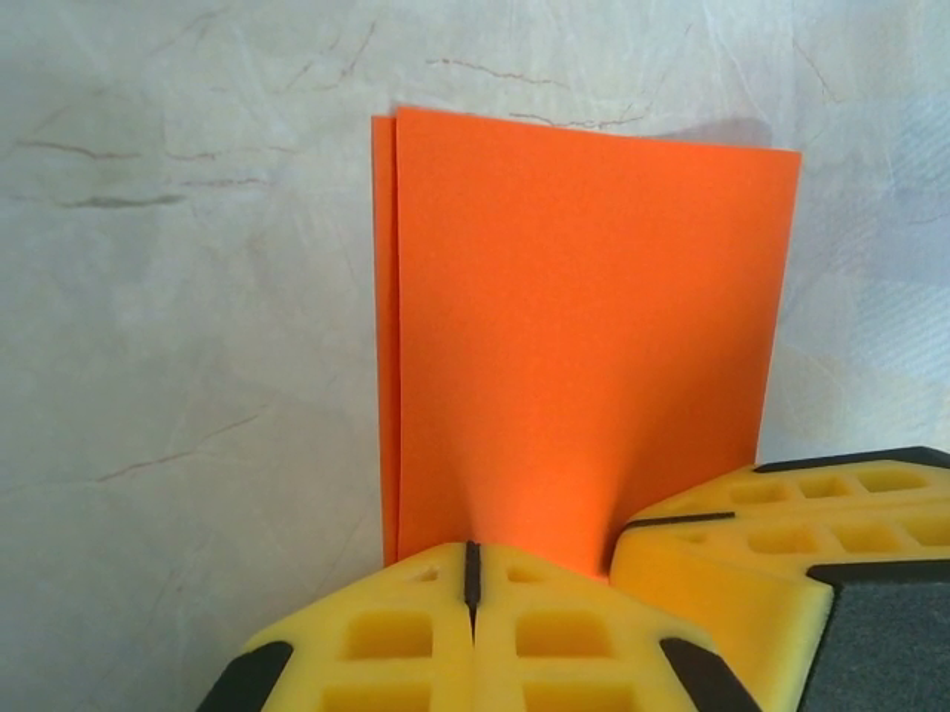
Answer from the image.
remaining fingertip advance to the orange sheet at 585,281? 2.4cm
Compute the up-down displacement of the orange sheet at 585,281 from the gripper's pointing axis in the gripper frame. 4.2cm up
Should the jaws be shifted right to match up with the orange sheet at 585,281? yes
